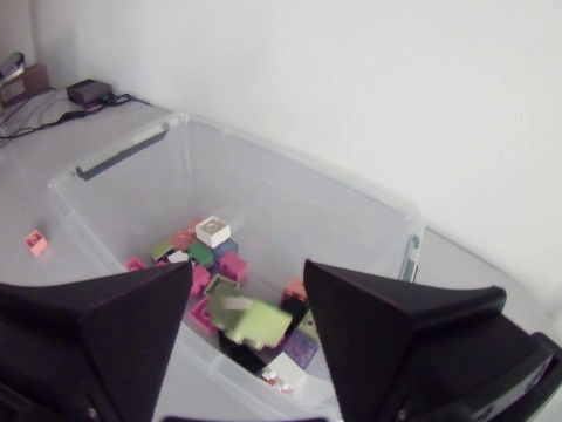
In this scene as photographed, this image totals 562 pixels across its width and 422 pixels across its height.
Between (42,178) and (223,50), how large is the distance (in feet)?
1.63

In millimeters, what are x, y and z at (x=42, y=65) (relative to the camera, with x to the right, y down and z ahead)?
(-1715, -1064, 1125)

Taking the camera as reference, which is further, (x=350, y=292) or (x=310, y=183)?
(x=310, y=183)

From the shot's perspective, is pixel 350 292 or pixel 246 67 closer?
pixel 350 292

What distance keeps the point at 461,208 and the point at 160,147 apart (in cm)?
49.7

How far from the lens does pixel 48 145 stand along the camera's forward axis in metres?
0.50

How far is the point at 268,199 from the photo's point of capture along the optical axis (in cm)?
28.0

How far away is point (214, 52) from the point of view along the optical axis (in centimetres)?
50.3

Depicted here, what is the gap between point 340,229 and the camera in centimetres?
25.1

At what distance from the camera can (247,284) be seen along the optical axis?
0.33 metres

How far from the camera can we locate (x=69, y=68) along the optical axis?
3.012ft

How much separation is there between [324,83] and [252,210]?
11.19 inches

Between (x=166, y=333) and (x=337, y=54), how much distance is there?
0.45 m

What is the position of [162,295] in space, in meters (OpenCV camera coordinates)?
(-0.039, 0.029, 0.079)

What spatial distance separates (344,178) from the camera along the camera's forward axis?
22.4 centimetres

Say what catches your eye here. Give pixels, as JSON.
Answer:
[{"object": "lime brick", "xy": [247, 317]}]

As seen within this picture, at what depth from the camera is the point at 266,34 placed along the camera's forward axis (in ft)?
1.40

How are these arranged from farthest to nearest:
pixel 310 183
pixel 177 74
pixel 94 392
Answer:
1. pixel 177 74
2. pixel 310 183
3. pixel 94 392
